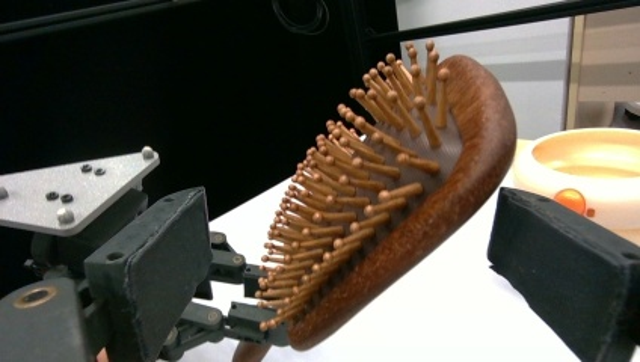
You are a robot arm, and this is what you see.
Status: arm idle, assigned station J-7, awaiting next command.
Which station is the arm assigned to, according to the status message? Station J-7
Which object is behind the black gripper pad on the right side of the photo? A pale round container
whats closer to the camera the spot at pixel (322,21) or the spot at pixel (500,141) spot at pixel (500,141)
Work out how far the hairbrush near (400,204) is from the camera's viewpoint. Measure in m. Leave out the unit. 0.089
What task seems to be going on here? A robotic gripper seems to be holding up a wooden hairbrush while another gripper is positioned near it.
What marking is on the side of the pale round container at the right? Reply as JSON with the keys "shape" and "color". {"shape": "round spot", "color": "orange"}
